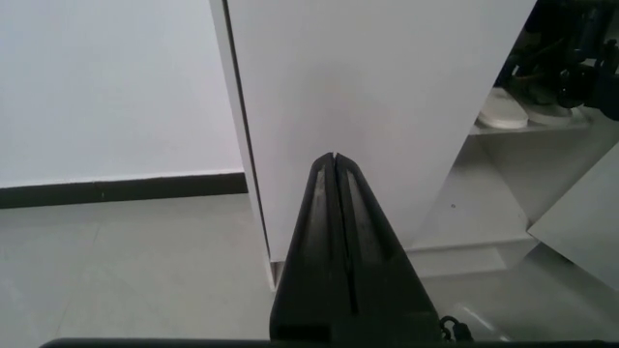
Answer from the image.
Query: Estimate the distance that separates the point at x=349, y=114 and the point at x=54, y=123. (Unit: millimeters) A rough figure will do.
Result: 513
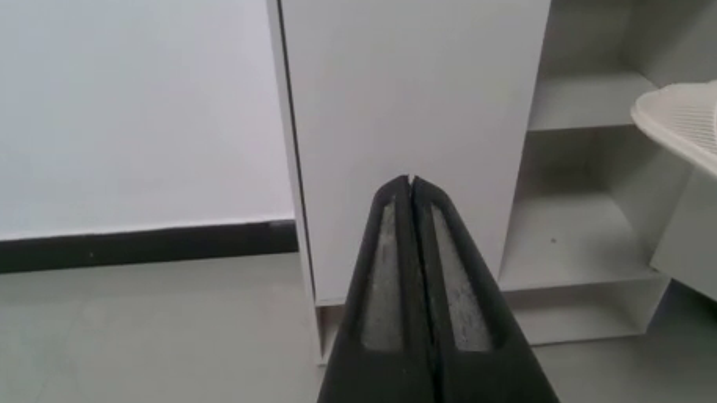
Query: Estimate the distance that separates the point at x=603, y=13 and the point at x=250, y=173. (Unit: millimeters) A rough figure will do.
Result: 508
